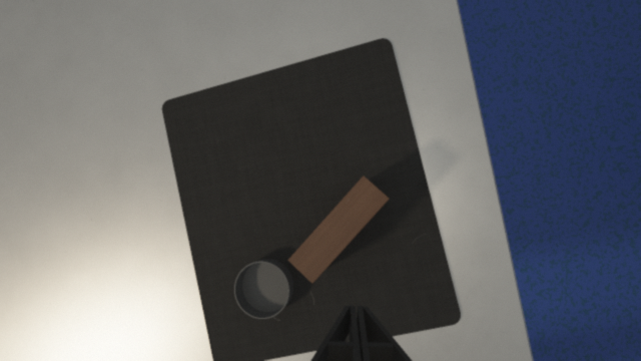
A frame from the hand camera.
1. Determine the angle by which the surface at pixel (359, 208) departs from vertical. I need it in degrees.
90°
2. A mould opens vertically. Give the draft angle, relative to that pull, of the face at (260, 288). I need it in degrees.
90°
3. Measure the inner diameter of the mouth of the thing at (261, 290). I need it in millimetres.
56 mm
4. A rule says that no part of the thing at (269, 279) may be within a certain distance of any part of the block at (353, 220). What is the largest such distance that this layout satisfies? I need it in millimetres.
26 mm
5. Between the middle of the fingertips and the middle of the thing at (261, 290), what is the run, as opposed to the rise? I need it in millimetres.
127 mm
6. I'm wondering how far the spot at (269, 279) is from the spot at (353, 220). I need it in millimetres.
136 mm
